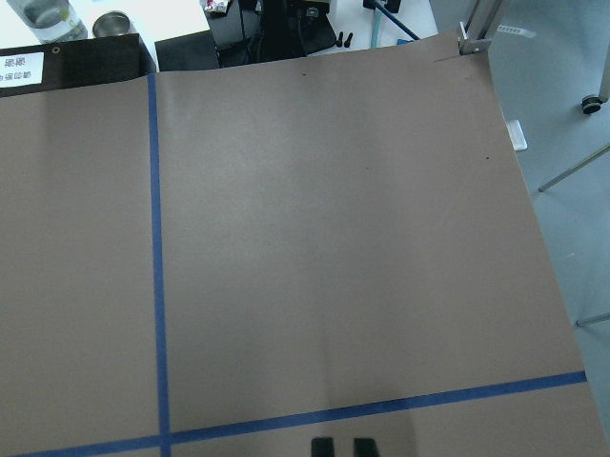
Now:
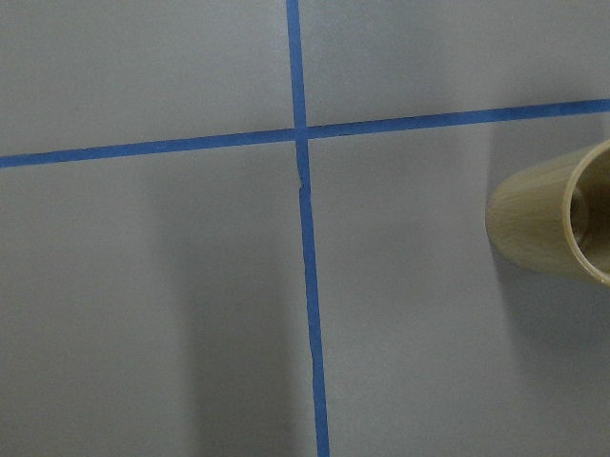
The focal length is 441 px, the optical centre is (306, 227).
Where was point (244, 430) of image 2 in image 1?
out of view
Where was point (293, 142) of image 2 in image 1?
[158, 448]
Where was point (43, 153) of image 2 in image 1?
out of view
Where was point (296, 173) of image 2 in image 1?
out of view
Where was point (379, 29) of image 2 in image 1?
[231, 342]
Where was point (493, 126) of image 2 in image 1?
[329, 425]
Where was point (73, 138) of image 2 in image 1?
out of view
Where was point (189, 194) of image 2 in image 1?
out of view
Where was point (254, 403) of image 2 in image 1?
out of view
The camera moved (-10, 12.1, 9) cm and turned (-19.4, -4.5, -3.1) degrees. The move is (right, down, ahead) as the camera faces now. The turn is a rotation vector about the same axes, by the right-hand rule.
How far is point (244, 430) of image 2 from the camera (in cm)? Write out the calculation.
Match in image 1: out of view, so can't triangulate
Depth by eye ≈ 37.7 cm
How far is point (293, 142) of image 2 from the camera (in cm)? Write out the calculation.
Match in image 1: (158, 448)
Lens distortion: small
Without the rotation = (158, 448) rotated by (19.4, 4.5, 3.1) degrees = (201, 274)
Shift in y = 274 - 142 = 132 px
Pixels from centre = 274 - 227 = 47 px
Depth = (focal length × move down - pixels from centre × move ahead) / shift = (441 × 12.1 - 47 × 9) / 132 = (5336.1 - 423) / 132 = 4913.1 / 132 = 37.2 cm
